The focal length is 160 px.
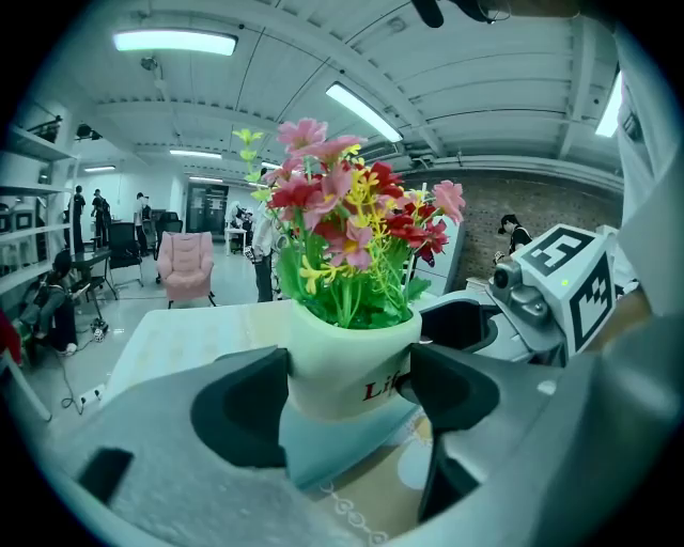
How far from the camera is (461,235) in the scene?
2.077m

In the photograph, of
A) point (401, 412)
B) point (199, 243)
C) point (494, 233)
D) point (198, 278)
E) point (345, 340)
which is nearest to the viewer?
point (345, 340)

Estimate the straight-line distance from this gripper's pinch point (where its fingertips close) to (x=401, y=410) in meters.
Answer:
0.193

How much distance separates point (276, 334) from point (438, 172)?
347.3cm

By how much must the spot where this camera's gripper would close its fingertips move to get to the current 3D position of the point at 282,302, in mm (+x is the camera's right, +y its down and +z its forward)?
(-214, 52, 390)

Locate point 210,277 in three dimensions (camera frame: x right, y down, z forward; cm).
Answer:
(-146.1, 7.2, 143.5)

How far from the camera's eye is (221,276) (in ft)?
8.704

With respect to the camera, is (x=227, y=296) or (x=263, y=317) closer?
(x=263, y=317)

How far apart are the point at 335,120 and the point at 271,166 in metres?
2.135

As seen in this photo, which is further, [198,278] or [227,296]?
[227,296]

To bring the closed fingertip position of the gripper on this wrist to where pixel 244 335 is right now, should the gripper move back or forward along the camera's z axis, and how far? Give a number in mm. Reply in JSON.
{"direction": "forward", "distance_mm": 198}

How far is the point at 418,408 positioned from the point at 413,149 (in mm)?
3538

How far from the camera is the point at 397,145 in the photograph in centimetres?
231.4

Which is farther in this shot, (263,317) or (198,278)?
(198,278)

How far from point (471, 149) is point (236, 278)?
4.797 metres

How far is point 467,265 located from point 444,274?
26.86 inches

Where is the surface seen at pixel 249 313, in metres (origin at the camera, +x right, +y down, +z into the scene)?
(-0.267, 0.119, 0.400)

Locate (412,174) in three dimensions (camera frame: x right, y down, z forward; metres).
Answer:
(1.354, -1.983, 2.918)

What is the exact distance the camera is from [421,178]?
2.770 metres

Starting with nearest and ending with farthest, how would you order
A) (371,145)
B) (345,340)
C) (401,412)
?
(345,340) < (401,412) < (371,145)

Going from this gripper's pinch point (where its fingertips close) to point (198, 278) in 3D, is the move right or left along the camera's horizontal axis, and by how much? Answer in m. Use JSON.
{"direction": "left", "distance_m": 1.506}

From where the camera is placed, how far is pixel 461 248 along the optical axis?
226.6cm

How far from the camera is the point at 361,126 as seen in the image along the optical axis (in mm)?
2183

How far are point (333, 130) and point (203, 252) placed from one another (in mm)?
2884

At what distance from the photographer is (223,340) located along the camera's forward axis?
0.278 m

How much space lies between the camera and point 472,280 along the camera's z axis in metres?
1.890

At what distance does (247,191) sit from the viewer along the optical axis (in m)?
4.630
